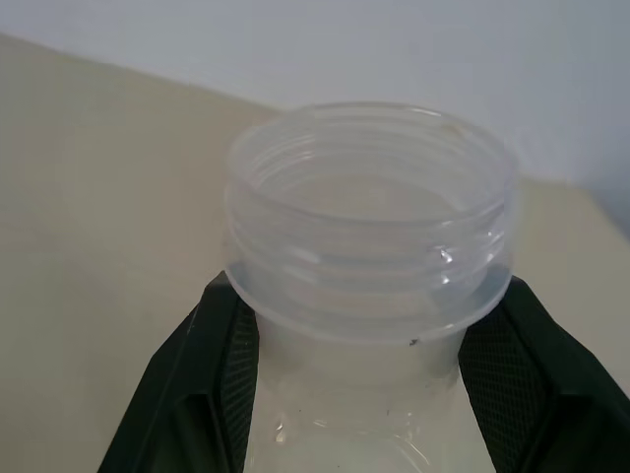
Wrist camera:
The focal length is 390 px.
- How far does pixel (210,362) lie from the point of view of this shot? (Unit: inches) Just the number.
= 2.4
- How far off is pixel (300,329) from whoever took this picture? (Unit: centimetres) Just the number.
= 7.0
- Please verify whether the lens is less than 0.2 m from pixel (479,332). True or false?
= True.
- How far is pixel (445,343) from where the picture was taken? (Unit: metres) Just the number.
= 0.075
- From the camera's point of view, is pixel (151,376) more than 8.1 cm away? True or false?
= False.
